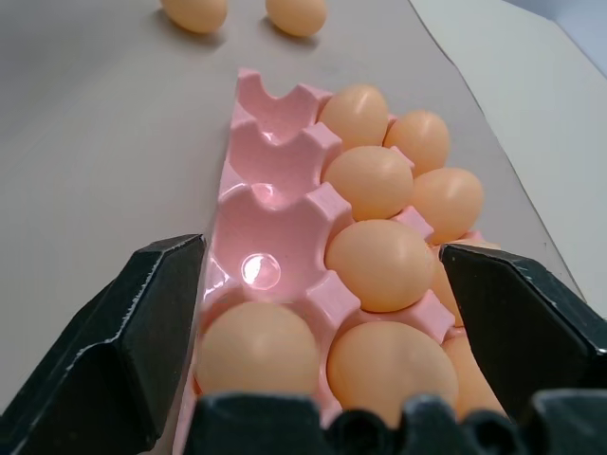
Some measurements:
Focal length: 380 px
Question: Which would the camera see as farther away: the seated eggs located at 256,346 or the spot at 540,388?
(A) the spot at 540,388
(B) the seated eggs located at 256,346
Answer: (B) the seated eggs located at 256,346

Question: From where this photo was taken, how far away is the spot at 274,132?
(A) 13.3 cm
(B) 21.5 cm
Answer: (B) 21.5 cm

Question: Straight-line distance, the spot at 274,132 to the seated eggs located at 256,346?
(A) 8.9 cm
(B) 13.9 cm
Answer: (B) 13.9 cm

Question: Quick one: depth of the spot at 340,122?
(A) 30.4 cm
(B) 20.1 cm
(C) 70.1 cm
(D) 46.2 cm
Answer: (B) 20.1 cm

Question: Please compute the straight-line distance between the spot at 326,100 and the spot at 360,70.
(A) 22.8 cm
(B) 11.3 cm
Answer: (B) 11.3 cm

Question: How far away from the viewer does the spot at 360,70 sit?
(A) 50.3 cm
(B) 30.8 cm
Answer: (B) 30.8 cm

